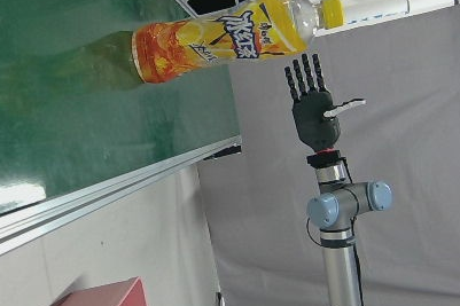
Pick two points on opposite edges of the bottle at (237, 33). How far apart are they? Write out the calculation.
Real span ~ 5.2 cm
Edges: (232, 9), (243, 58)
Span in the image = sqrt((243 - 232)**2 + (58 - 9)**2) = 50 px
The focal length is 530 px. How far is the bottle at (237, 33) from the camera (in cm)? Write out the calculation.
Depth = focal length * real span / span in the image = 530 * 5.2 / 50 = 55.1 cm
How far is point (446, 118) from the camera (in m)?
1.60
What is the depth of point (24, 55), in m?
0.31
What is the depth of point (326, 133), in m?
1.38
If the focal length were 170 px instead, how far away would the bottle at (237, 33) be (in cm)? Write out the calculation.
Depth = focal length * real span / span in the image = 170 * 5.2 / 50 = 17.7 cm
